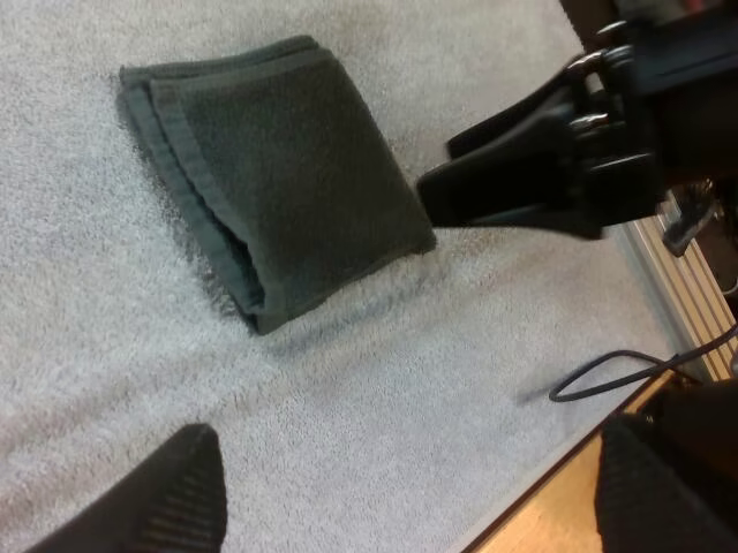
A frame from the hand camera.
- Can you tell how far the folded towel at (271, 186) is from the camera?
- Maybe 39.7 centimetres.
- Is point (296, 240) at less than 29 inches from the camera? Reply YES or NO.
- YES
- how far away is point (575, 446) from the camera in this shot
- It's roughly 49.5 centimetres from the lens.
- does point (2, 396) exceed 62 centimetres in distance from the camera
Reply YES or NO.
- NO
